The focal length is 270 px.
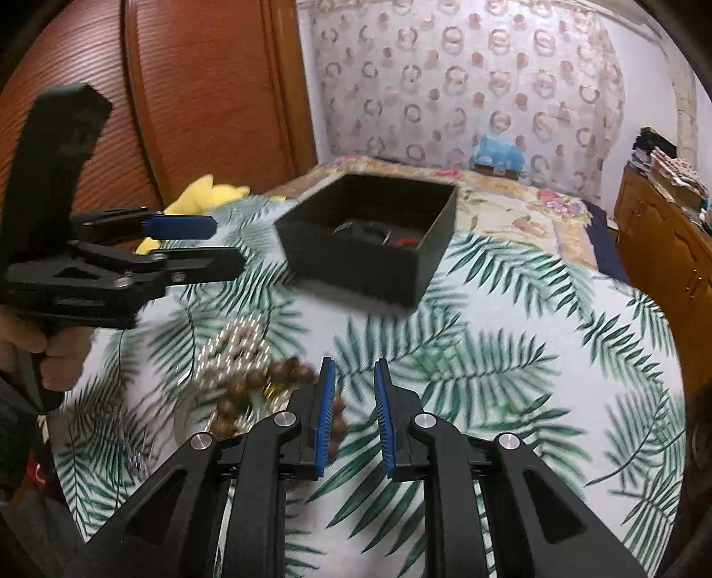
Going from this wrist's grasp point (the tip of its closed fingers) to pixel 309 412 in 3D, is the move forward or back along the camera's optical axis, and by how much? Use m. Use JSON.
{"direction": "back", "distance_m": 0.044}

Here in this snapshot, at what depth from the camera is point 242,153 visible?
3.301 feet

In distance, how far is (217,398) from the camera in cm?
16.9

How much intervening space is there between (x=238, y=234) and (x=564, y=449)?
0.403 m

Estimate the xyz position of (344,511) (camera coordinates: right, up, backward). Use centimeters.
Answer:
(-0.5, -11.1, -11.2)

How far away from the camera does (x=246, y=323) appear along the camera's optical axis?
0.202 metres

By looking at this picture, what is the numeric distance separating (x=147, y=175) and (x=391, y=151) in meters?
1.769

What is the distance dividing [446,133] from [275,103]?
4.020 feet

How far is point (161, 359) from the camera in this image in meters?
0.198

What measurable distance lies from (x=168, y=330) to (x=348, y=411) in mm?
194

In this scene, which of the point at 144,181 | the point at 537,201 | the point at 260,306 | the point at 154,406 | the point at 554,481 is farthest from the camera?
the point at 537,201

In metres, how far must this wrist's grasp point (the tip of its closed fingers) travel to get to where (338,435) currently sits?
0.040

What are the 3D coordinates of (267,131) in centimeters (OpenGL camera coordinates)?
(-41.3, 79.7, -107.6)

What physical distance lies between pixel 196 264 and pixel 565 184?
2158 mm

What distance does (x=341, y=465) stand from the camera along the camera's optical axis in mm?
132

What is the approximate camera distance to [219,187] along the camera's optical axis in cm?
68.3

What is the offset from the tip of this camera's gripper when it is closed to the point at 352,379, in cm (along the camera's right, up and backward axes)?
(-0.2, -1.5, -4.2)

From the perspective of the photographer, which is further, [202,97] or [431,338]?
[202,97]

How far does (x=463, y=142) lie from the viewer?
5.326 feet

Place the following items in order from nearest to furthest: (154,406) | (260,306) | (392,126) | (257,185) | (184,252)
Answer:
(184,252)
(154,406)
(260,306)
(257,185)
(392,126)

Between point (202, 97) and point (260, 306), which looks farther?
point (202, 97)

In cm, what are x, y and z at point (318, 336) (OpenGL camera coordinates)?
(-2.7, -2.7, -20.1)

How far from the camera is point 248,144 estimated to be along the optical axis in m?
1.015

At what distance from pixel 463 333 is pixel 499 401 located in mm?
58

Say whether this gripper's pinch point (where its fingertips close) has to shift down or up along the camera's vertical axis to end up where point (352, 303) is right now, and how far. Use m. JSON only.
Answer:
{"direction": "up", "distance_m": 0.034}

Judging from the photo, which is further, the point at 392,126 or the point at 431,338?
the point at 392,126

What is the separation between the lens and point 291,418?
78 millimetres
